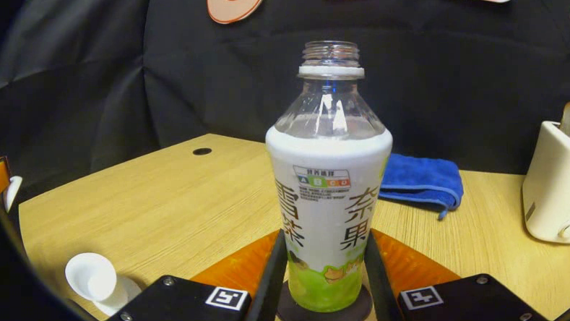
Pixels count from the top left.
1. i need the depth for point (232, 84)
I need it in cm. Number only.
55.3
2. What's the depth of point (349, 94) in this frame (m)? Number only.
0.088
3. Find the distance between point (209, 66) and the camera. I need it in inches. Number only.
22.5
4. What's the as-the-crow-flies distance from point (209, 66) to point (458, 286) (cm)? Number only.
68.1
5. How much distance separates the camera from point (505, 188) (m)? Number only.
0.272
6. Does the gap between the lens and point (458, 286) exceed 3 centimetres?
yes
